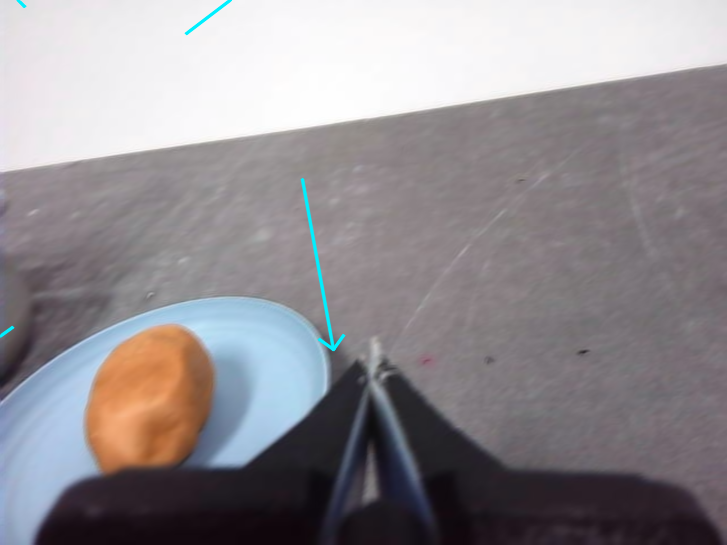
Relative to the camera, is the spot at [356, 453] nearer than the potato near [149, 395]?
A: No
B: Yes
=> B: Yes
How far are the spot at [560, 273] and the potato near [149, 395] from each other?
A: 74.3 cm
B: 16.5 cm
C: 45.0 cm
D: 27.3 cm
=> D: 27.3 cm
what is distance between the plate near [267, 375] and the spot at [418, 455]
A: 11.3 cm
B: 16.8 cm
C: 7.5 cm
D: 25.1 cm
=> D: 25.1 cm
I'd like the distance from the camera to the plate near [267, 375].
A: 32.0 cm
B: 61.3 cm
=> A: 32.0 cm
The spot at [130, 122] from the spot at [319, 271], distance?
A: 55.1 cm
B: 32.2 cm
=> A: 55.1 cm
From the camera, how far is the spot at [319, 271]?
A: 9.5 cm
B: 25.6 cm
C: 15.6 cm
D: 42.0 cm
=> D: 42.0 cm
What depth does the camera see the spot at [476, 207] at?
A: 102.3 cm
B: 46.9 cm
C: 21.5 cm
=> B: 46.9 cm
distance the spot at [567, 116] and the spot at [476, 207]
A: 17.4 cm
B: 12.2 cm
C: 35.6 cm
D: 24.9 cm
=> D: 24.9 cm
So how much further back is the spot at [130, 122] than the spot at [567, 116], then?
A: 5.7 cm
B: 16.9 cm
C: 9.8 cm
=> B: 16.9 cm
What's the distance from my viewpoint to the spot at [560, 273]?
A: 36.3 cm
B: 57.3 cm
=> A: 36.3 cm
